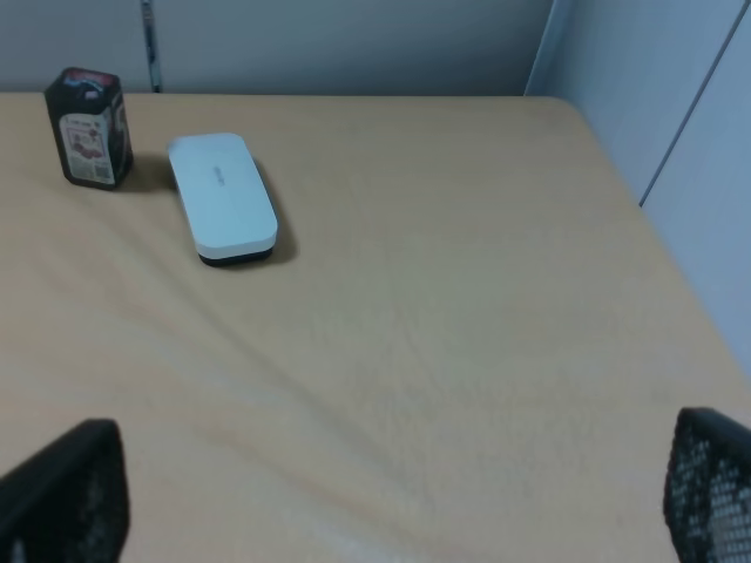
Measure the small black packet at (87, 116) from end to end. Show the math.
Actual size ~ 8.8 cm
Edges: (78, 68), (102, 188)
Size in pixels = sqrt((102 - 78)**2 + (188 - 68)**2) = 122 px
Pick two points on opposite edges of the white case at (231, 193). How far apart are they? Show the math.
Actual size ~ 6.1 cm
Edges: (184, 209), (262, 184)
Size in pixels = sqrt((262 - 184)**2 + (209 - 184)**2) = 82 px
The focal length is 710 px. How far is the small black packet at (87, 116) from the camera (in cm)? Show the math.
Distance = focal length * actual size / size in pixels = 710 * 8.8 / 122 = 51.2 cm
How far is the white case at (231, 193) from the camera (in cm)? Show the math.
Distance = focal length * actual size / size in pixels = 710 * 6.1 / 82 = 52.8 cm
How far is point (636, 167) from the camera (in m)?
0.628
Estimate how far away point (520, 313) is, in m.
0.522
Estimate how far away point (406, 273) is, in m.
0.534
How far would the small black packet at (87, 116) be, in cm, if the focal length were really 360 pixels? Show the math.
Distance = focal length * actual size / size in pixels = 360 * 8.8 / 122 = 26.0 cm
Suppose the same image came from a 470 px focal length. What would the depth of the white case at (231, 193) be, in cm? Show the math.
Distance = focal length * actual size / size in pixels = 470 * 6.1 / 82 = 35.0 cm
